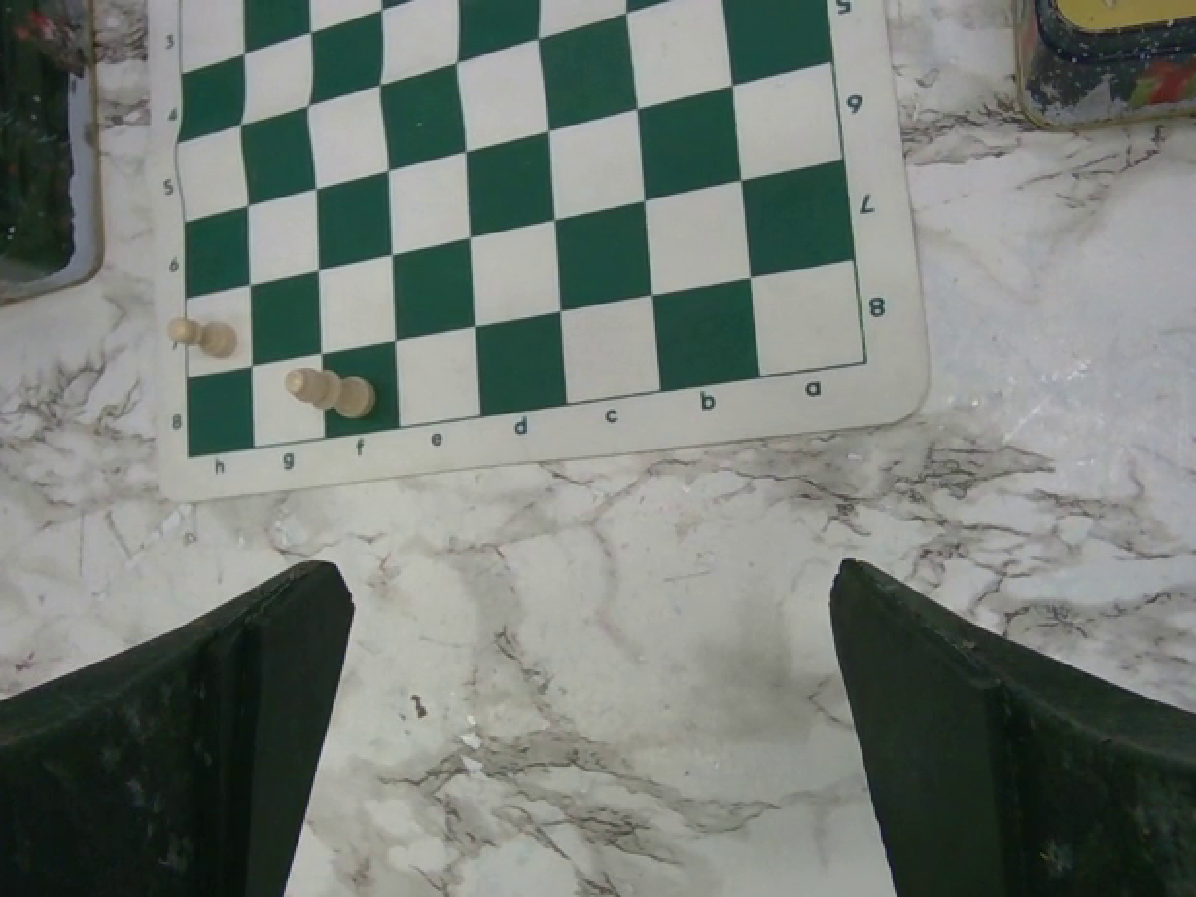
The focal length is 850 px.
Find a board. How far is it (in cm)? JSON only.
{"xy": [527, 209], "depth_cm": 33.6}
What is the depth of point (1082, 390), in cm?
27.1
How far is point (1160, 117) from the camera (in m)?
0.268
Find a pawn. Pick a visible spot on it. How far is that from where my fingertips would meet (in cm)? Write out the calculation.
Where the fingertips would meet: pixel (585, 580), depth ≈ 14.9 cm
Pawn: pixel (327, 390), depth ≈ 33.2 cm
Forward = object depth - fingertip depth = 33.2 - 14.9 = 18.3 cm
Right of the fingertips ≈ -10.8 cm
Down from the fingertips ≈ -5.1 cm
Distance = √(forward² + right² + down²) = √(18.3² + (-10.8)² + (-5.1)²) = 21.9 cm
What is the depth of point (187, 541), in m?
0.380
